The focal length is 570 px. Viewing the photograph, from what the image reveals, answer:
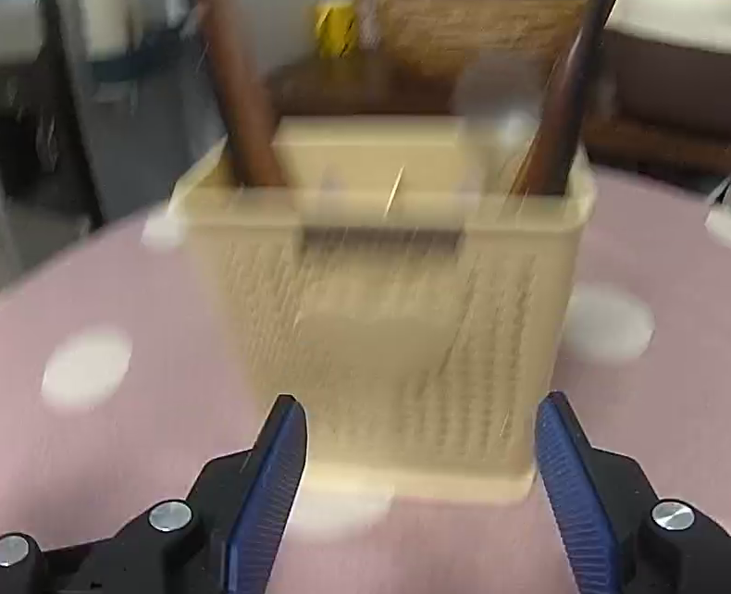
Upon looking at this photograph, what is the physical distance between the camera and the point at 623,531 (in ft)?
0.244

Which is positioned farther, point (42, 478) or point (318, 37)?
point (318, 37)

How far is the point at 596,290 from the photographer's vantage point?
0.375m

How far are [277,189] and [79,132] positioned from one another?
0.761 meters

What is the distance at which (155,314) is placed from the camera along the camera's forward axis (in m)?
0.401

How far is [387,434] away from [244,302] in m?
0.085

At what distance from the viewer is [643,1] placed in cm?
53.6

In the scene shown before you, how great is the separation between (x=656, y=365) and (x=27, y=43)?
923mm

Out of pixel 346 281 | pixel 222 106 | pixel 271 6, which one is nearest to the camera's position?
pixel 346 281

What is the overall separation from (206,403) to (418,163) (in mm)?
191

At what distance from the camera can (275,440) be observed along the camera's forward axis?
101 millimetres

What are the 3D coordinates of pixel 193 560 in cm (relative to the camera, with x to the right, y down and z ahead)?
(-2.5, 3.8, 7.3)

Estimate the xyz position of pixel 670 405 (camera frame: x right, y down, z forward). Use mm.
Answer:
(170, 64, 284)

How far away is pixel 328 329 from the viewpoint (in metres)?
0.207

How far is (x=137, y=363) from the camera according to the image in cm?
35.8

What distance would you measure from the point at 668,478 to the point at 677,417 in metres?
0.044

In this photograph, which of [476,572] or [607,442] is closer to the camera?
[476,572]

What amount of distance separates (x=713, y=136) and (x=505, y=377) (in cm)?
58.8

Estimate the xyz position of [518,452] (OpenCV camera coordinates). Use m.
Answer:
(0.066, 0.069, 0.237)

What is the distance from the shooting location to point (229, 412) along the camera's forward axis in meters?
0.318

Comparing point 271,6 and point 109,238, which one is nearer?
point 109,238

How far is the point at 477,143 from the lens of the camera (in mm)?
220

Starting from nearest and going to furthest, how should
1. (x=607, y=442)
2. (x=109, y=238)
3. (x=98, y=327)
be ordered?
(x=607, y=442) → (x=98, y=327) → (x=109, y=238)
